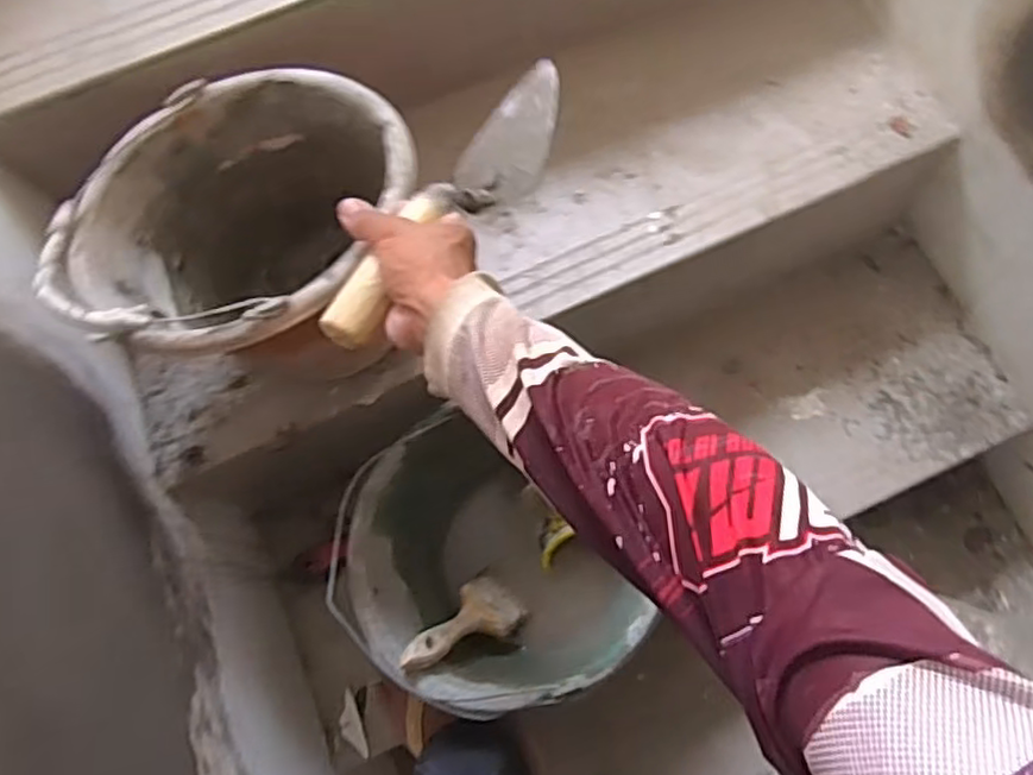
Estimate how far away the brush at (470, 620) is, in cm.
68.9
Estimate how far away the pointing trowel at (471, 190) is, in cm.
55.4
